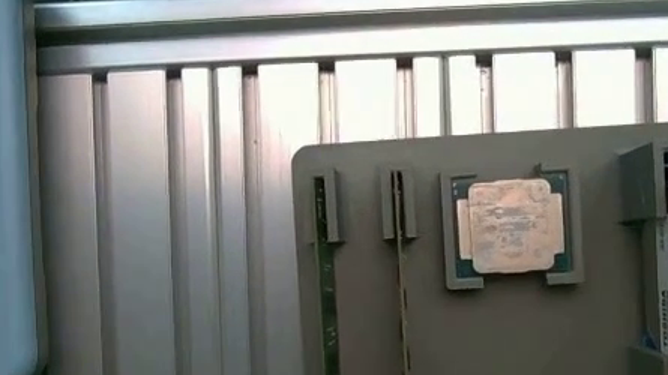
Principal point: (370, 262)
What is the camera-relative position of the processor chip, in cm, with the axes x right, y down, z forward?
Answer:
[6.5, -1.8, 27.7]
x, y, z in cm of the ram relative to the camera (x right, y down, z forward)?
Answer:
[1.5, 2.9, 28.5]
